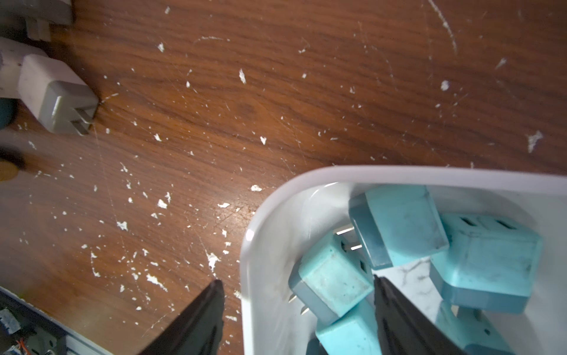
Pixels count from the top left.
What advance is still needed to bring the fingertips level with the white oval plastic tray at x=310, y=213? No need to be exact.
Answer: In the gripper's forward direction, the gap from the tips to the white oval plastic tray measures 0.06 m.
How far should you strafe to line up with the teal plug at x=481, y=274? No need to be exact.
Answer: To be in line with the teal plug at x=481, y=274, the fingertips should slide 0.10 m right.
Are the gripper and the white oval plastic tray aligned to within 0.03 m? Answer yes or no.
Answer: yes
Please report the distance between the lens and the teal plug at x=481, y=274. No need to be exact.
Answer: The camera sees the teal plug at x=481, y=274 at a depth of 0.11 m.
